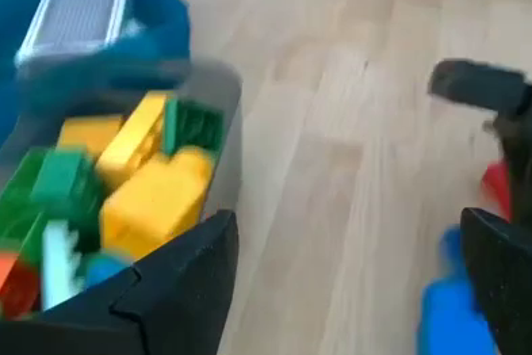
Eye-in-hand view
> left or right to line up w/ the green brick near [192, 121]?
left
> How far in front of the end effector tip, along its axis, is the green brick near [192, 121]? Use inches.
around 6.0 in
